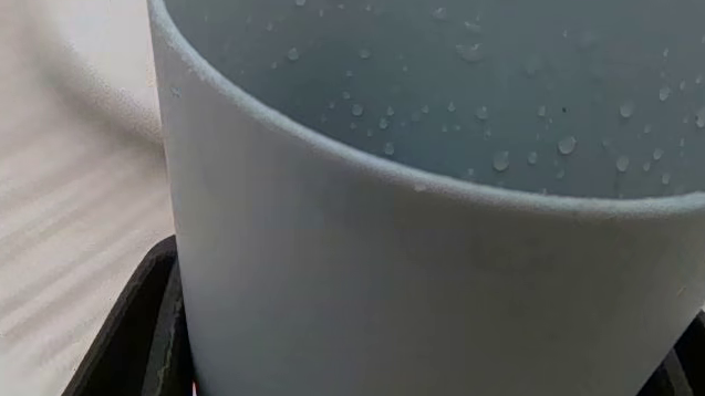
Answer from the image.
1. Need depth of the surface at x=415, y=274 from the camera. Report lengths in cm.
6.6cm
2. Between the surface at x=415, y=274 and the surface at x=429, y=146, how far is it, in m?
0.072m
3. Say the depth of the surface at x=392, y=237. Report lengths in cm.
6.4cm
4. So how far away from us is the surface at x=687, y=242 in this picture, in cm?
6.5cm
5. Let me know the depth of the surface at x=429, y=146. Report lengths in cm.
13.6cm
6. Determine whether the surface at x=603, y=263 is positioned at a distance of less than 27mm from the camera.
no
